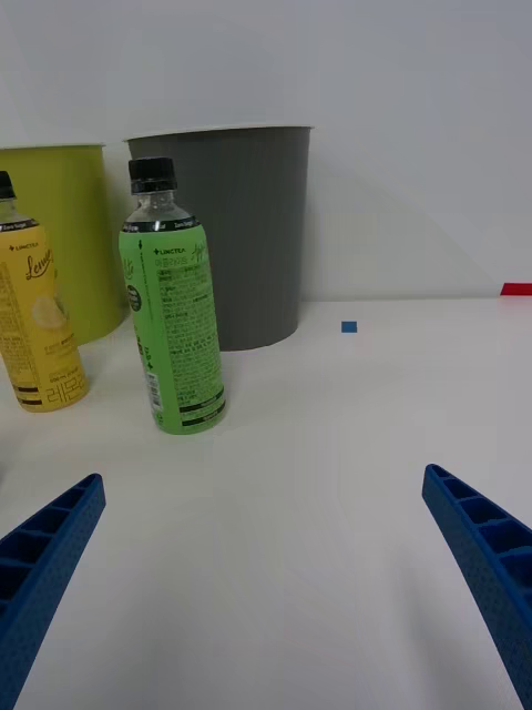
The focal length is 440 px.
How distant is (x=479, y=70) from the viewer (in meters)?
0.52

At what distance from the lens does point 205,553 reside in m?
0.25

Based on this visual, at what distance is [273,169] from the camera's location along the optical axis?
422mm

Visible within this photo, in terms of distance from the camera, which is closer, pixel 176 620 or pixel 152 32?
pixel 176 620

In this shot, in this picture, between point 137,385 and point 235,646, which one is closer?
point 235,646

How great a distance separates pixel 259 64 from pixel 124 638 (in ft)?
1.95

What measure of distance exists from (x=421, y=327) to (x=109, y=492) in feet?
1.31

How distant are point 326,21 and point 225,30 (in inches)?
4.74

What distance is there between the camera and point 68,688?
0.19 metres

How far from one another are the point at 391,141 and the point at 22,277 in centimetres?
46.7

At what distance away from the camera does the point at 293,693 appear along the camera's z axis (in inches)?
7.08

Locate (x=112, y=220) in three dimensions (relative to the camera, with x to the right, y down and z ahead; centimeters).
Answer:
(-21.7, -19.4, 61.8)

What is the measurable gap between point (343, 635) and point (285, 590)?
35 millimetres

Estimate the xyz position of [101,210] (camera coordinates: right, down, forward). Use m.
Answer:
(-0.202, -0.180, 0.535)

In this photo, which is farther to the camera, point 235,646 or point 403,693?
point 235,646

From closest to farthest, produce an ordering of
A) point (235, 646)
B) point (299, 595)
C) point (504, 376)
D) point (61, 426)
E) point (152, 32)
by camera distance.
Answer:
point (235, 646), point (299, 595), point (61, 426), point (504, 376), point (152, 32)

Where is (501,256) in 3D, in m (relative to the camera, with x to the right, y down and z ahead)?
(0.334, -0.140, 0.609)

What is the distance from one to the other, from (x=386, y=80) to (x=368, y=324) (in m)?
0.30

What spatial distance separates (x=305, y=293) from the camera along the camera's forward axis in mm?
659

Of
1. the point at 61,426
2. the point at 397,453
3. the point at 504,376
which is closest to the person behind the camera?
the point at 397,453

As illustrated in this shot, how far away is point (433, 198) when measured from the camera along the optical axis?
58.3 cm

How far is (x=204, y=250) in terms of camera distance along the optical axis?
1.038ft

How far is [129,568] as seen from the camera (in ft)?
0.79
